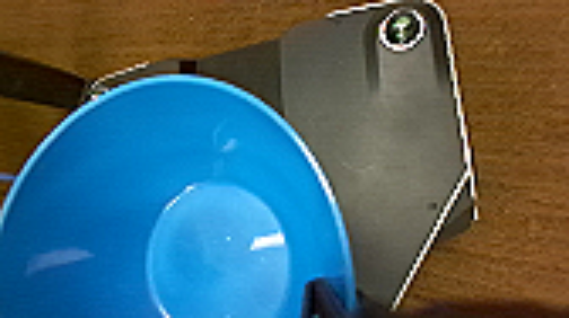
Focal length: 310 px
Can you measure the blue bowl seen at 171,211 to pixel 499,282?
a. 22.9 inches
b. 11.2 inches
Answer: a
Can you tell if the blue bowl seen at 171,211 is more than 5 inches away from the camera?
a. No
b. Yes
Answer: b
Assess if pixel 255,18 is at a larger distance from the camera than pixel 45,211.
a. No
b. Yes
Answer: b
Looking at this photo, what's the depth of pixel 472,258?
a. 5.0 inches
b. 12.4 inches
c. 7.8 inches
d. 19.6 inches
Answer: d
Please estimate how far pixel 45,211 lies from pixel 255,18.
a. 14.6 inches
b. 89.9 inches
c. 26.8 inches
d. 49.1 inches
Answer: c
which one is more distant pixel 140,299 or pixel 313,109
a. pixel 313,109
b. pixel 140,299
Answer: a
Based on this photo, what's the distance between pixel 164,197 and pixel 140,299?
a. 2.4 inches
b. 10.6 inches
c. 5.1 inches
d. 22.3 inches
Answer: a
